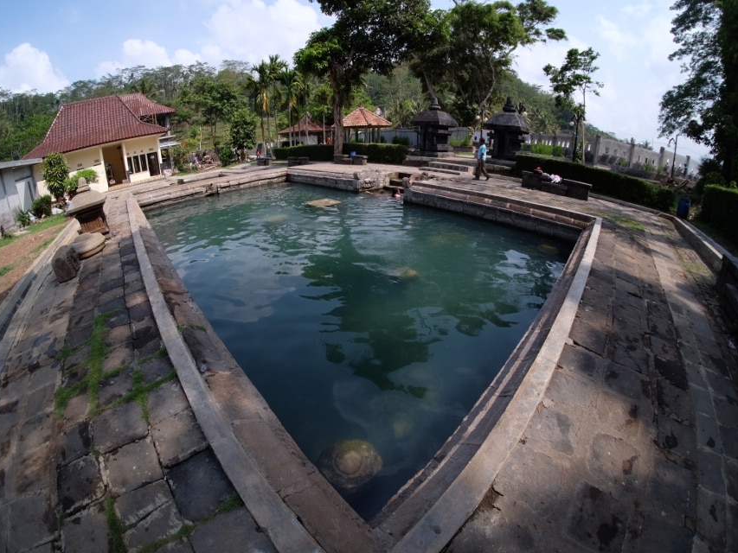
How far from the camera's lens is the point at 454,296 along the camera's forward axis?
952 cm

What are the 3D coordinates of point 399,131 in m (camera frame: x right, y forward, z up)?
(2.63, 35.97, 12.55)

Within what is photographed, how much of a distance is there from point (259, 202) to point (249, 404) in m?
16.4

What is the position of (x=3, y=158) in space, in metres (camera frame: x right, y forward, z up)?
(-44.77, 50.71, 14.46)

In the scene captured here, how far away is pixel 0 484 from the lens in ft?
12.6

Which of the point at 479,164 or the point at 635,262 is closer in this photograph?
the point at 635,262

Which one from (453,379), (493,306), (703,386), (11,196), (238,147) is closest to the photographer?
(703,386)

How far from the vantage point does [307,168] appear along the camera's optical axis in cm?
2524

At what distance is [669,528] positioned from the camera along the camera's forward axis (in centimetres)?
331

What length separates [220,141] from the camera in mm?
45732

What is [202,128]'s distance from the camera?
174ft

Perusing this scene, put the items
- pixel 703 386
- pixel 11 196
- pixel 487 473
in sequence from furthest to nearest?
pixel 11 196
pixel 703 386
pixel 487 473

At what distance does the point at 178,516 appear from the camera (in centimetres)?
324

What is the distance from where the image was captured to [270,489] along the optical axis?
3.29m

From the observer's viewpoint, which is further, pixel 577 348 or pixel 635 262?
pixel 635 262

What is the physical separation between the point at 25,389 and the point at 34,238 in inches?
439

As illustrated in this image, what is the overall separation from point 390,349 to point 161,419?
13.1 ft

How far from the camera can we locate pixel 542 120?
53.5 meters

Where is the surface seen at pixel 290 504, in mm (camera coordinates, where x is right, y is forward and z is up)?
(-624, 3293, -1807)

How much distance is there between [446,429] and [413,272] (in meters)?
5.71

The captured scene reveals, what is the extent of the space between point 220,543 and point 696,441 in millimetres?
4567

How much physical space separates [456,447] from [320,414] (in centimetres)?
230

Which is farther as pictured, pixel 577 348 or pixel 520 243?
pixel 520 243
